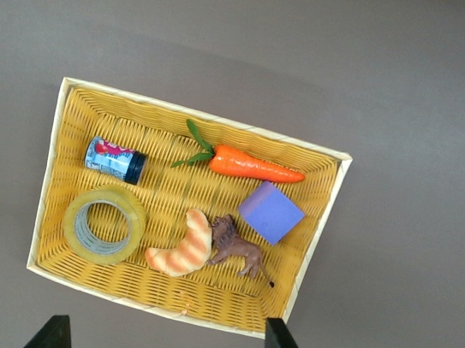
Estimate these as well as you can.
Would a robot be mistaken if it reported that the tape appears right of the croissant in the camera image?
yes
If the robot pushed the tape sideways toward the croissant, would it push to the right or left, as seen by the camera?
right
